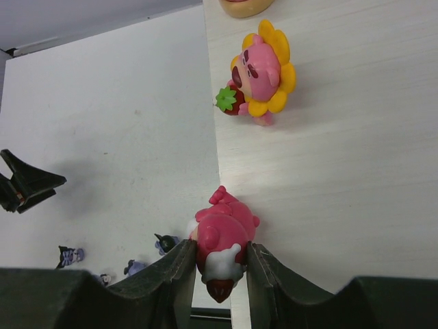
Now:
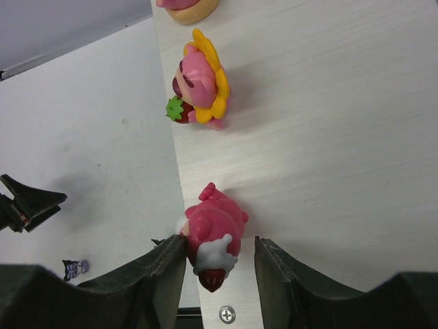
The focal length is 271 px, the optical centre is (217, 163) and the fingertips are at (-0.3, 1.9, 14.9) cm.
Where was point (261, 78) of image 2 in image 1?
[314, 78]
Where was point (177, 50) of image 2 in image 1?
[225, 42]
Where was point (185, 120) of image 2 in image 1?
[235, 111]
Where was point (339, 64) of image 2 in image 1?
[396, 73]
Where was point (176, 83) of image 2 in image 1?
[236, 72]
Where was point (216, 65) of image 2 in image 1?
[285, 58]
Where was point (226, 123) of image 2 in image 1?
[274, 120]
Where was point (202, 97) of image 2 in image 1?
[263, 89]
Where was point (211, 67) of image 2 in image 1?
[278, 60]
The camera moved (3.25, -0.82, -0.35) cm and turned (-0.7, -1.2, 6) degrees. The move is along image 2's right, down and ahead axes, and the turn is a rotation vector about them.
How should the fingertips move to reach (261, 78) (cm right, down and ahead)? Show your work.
Match in image 1: (314, 78)
Lens distortion: small
Corrected for the turn = (314, 78) rotated by (0.7, 1.2, -6) degrees = (311, 64)
Disparity in x = 311 − 261 = 50 px
Pixels from centre = 311 − 217 = 94 px
Depth = (focal length × move right − pixels from centre × move ahead) ÷ disparity = (271 × 3.25 − 94 × (-0.35)) ÷ 50 = (880.75 − (-32.9)) ÷ 50 = 913.65 ÷ 50 = 18.3 cm
Right of the camera = (x − centre x) × depth ÷ focal length = (261 − 217) × 18.3 ÷ 271 = 3.0 cm
Down from the camera = (y − centre y) × depth ÷ focal length = (78 − 163) × 18.3 ÷ 271 = -5.7 cm
Offset = (right, down, depth) − fingertips = (3.0, -5.7, 18.3) − (-0.3, 1.9, 14.9) = (3.3, -7.6, 3.4) cm
Between the fingers? no
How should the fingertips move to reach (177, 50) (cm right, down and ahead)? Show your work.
Match in image 1: (225, 42)
Lens distortion: small
Corrected for the turn = (225, 42) rotated by (0.7, 1.2, -6) degrees = (218, 37)
Disparity in x = 218 − 177 = 41 px
Pixels from centre = 218 − 217 = 1 px
Depth = (focal length × move right − pixels from centre × move ahead) ÷ disparity = (271 × 3.25 − 1 × (-0.35)) ÷ 41 = (880.75 − (-0.35)) ÷ 41 = 881.1 ÷ 41 = 21.5 cm
Right of the camera = (x − centre x) × depth ÷ focal length = (177 − 217) × 21.5 ÷ 271 = -3.2 cm
Down from the camera = (y − centre y) × depth ÷ focal length = (50 − 163) × 21.5 ÷ 271 = -9.0 cm
Offset = (right, down, depth) − fingertips = (-3.2, -9.0, 21.5) − (-0.3, 1.9, 14.9) = (-2.9, -10.9, 6.6) cm
Between the fingers? no
